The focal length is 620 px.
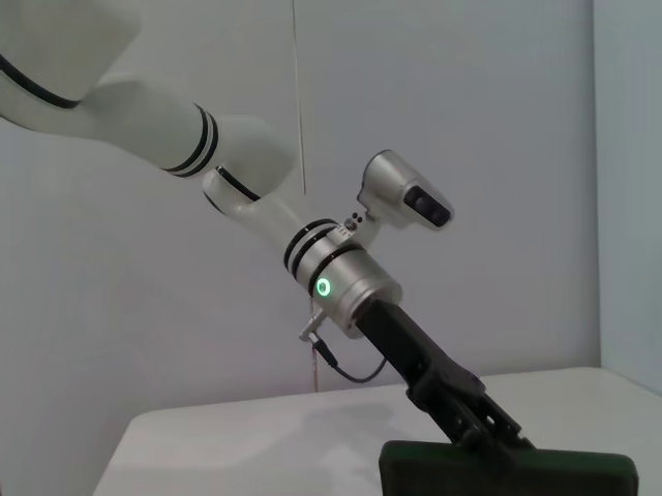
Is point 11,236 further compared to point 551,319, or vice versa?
point 551,319

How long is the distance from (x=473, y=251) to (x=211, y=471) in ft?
1.309

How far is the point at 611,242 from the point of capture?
31.38 inches

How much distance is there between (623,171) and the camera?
76.0cm

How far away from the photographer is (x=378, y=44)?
71.6cm

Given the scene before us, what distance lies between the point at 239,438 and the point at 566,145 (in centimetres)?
52.2

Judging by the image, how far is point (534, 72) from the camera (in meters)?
0.760

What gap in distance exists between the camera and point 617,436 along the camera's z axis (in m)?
0.648

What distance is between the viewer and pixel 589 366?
2.786 ft

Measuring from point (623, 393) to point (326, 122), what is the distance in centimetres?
48.7

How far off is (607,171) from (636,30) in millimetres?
165

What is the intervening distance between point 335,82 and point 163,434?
427 mm

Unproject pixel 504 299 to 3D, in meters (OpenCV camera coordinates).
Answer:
(0.210, 0.060, 0.793)

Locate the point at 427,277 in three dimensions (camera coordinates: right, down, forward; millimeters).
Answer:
(110, 32, 763)

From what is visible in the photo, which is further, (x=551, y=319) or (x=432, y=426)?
(x=551, y=319)

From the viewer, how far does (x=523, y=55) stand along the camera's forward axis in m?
0.754

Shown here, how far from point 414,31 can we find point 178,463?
0.527 meters

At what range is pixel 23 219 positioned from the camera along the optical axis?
0.670 meters

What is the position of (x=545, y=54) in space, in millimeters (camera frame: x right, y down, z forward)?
(250, -238, 760)

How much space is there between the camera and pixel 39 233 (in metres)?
0.674
